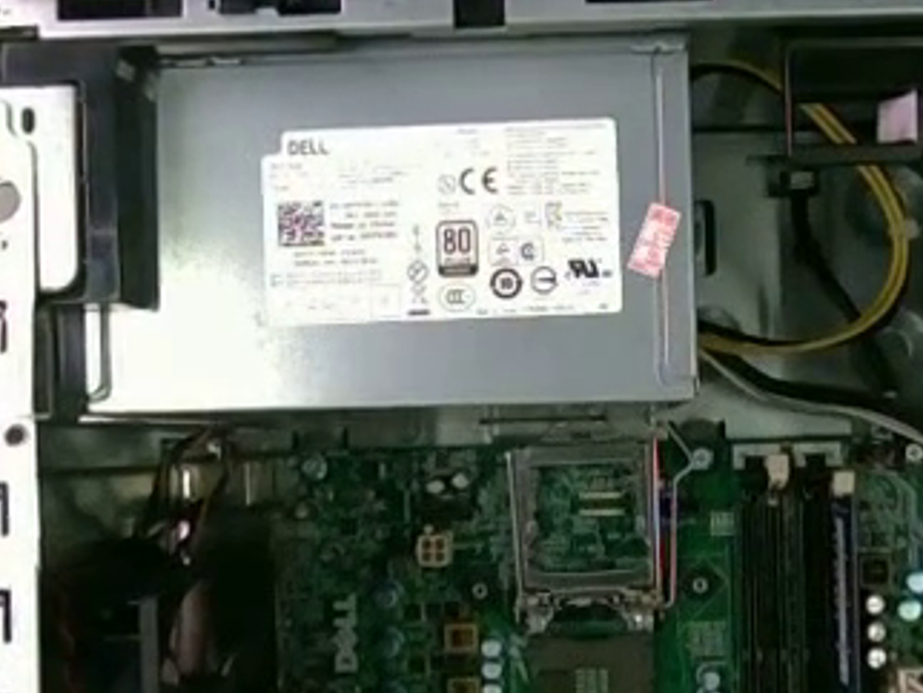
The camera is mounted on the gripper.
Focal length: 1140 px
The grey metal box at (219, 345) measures 0.078 meters across.
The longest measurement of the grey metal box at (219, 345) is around 0.115 meters.
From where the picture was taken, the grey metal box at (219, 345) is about 0.247 meters away.
